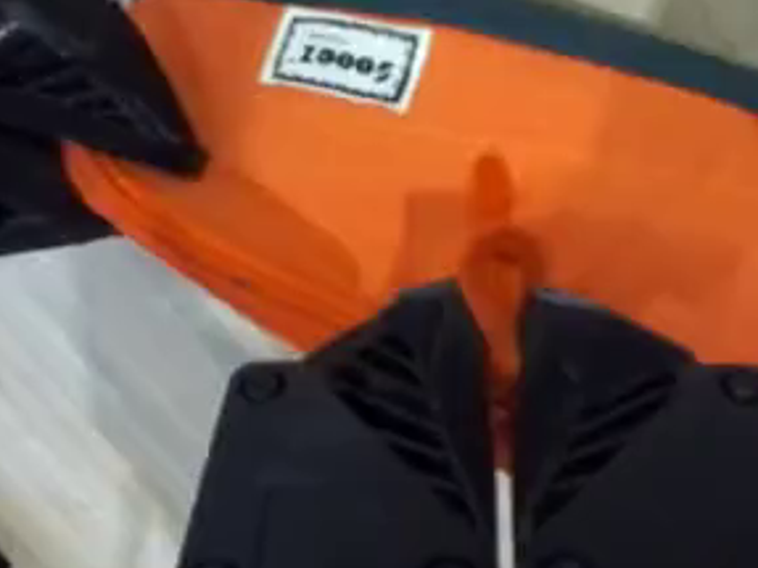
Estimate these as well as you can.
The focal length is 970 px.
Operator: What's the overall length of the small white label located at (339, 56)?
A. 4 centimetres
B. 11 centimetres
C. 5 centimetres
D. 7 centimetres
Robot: A.
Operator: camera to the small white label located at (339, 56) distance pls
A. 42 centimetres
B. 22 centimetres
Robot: B.
